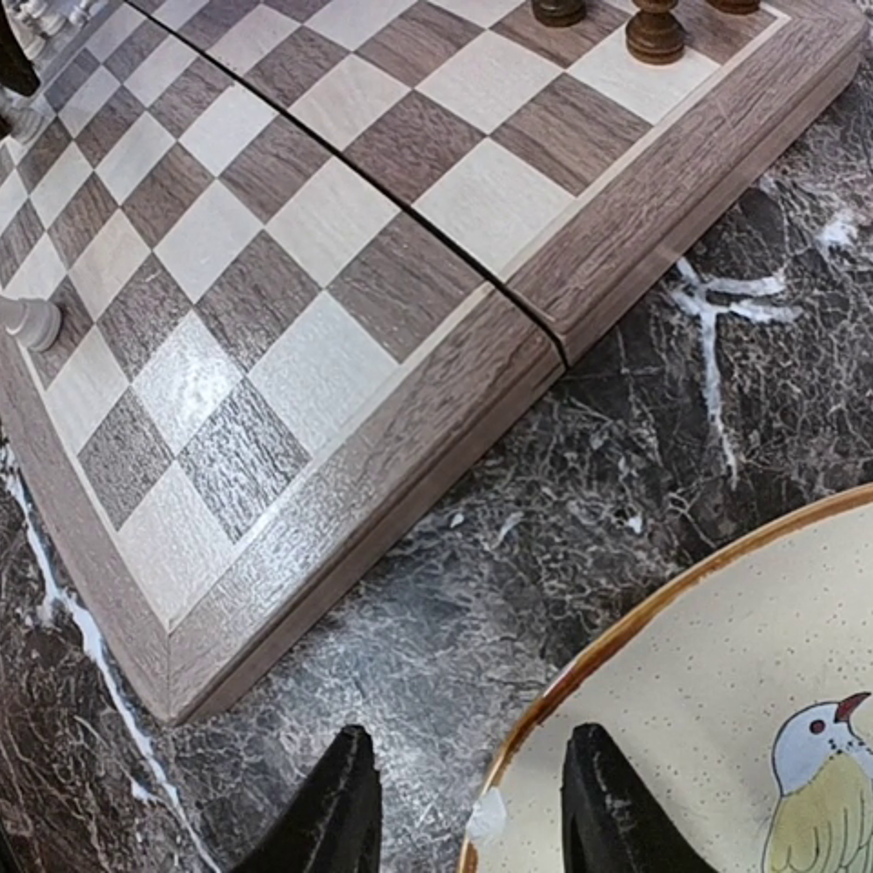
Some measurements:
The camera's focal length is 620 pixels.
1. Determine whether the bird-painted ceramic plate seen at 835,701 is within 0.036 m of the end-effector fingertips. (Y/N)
N
